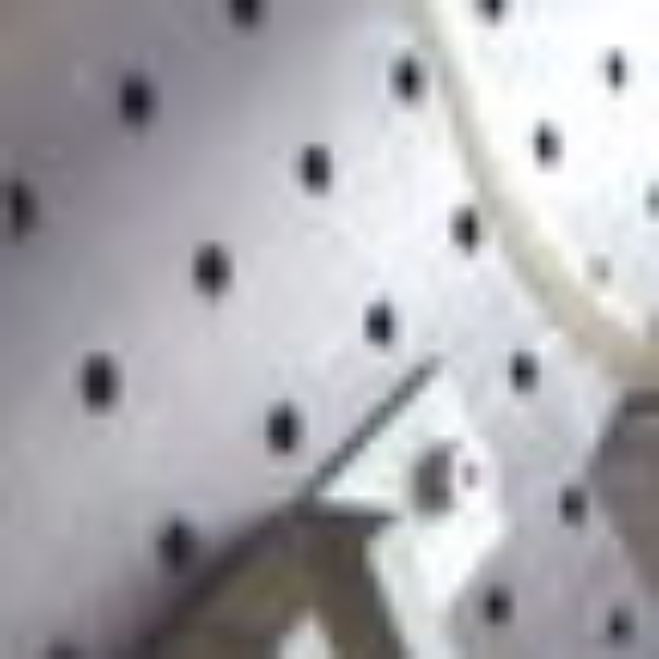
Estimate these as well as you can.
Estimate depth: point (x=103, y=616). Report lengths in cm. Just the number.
20.1
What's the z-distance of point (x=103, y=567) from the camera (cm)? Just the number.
20.2
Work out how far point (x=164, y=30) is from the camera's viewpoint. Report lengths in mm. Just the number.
208
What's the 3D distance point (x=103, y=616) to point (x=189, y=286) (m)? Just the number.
0.043
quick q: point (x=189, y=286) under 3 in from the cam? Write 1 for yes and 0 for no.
0
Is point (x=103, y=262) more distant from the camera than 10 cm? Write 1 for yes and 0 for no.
1
